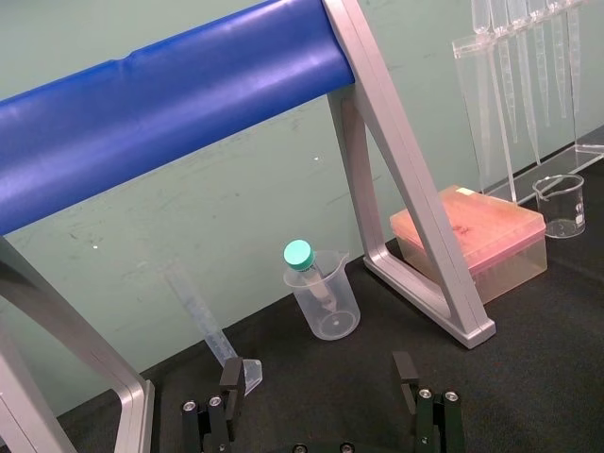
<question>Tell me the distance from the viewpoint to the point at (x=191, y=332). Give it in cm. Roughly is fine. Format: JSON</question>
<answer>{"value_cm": 75}</answer>
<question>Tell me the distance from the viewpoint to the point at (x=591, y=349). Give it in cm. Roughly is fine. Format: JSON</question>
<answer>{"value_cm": 23}</answer>
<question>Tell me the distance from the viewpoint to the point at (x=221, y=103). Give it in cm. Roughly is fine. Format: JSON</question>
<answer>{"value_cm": 25}</answer>
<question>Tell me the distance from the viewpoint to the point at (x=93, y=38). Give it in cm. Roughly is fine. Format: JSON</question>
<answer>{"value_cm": 54}</answer>
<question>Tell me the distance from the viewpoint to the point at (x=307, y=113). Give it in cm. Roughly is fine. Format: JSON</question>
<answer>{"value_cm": 65}</answer>
